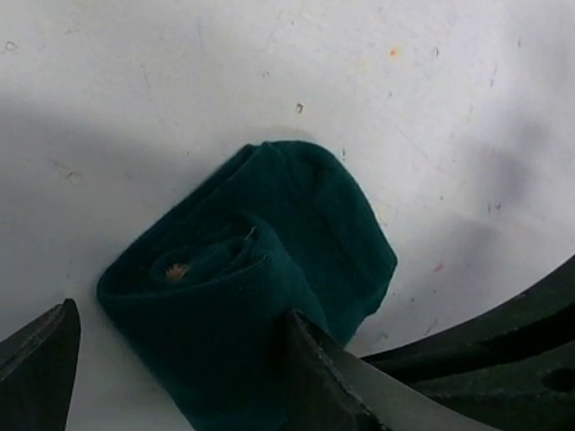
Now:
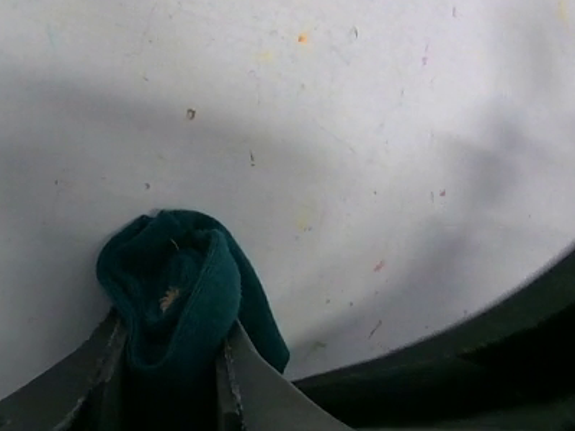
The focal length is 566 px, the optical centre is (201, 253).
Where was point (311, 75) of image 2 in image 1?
[398, 85]
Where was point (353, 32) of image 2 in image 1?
[435, 51]
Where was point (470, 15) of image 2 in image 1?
[533, 45]
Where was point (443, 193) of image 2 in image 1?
[498, 206]
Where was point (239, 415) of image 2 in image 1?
on the gripper
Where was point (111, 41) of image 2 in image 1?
[245, 38]
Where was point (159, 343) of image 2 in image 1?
moved
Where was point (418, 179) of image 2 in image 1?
[478, 190]
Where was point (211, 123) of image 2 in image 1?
[314, 118]
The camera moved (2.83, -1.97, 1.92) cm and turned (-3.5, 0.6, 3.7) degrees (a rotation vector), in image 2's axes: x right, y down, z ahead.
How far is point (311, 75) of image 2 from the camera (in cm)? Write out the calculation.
In image 1: (398, 85)
Lens distortion: small
Without the rotation = (398, 85) rotated by (3.5, -0.6, -3.7) degrees = (383, 35)
Disparity in x = 383 - 311 = 72 px
Pixels from centre = 383 - 201 = 182 px
Depth = (focal length × move right - pixels from centre × move ahead) / disparity = (566 × 2.83 - 182 × 1.92) / 72 = (1601.78 - 349.44) / 72 = 1252.34 / 72 = 17.4 cm
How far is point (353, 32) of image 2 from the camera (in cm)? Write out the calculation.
In image 1: (435, 51)
Lens distortion: small
Without the rotation = (435, 51) rotated by (3.5, -0.6, -3.7) degrees = (419, -3)
Disparity in x = 419 - 353 = 66 px
Pixels from centre = 419 - 201 = 218 px
Depth = (focal length × move right - pixels from centre × move ahead) / disparity = (566 × 2.83 - 218 × 1.92) / 66 = (1601.78 - 418.56) / 66 = 1183.22 / 66 = 17.9 cm
